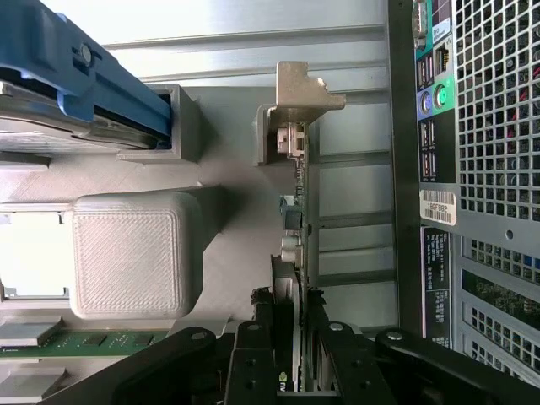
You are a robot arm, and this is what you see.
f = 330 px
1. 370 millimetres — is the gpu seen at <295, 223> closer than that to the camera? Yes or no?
Yes
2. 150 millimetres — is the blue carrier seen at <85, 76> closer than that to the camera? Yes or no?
Yes
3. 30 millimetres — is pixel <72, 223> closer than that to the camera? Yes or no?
No
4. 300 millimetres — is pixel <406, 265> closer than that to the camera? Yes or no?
Yes
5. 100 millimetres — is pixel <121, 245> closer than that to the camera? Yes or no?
Yes
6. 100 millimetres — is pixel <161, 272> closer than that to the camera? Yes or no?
Yes
